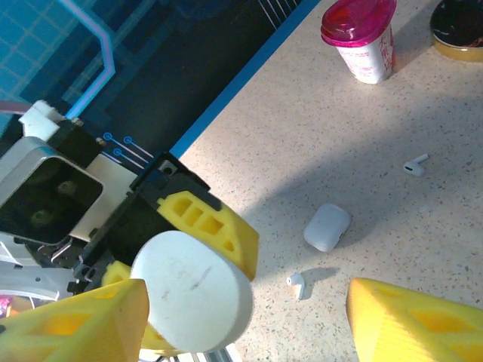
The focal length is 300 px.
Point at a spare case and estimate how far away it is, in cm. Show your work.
Position in the image: (326, 227)
Edges: (313, 247), (340, 207)
Apparent span = sqrt((340 - 313)^2 + (247 - 207)^2) = 48 px
Real span: about 6.0 cm
Distance = focal length * real span / apparent span = 300 * 6.0 / 48 = 37.5 cm
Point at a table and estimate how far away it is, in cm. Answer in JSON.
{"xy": [362, 99], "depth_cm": 45.2}
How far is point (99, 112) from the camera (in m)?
0.61
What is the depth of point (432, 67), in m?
0.41
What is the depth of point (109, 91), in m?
0.60
